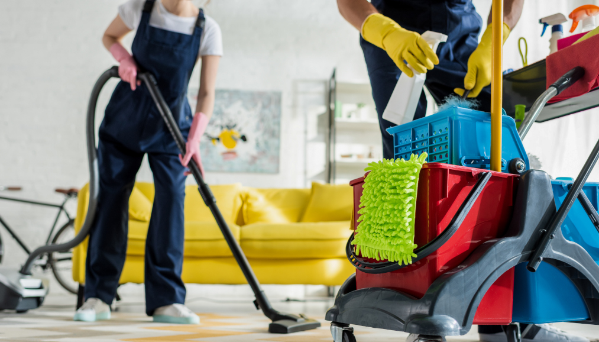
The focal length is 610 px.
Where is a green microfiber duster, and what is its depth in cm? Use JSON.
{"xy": [388, 210], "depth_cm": 128.8}
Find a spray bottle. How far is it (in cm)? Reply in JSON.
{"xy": [409, 87], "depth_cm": 171.0}
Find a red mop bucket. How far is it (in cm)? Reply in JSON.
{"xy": [462, 242], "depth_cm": 128.9}
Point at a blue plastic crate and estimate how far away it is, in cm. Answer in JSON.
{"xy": [457, 139], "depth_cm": 137.0}
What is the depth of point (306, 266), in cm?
357.3
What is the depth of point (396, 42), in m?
1.628
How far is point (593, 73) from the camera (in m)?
1.521
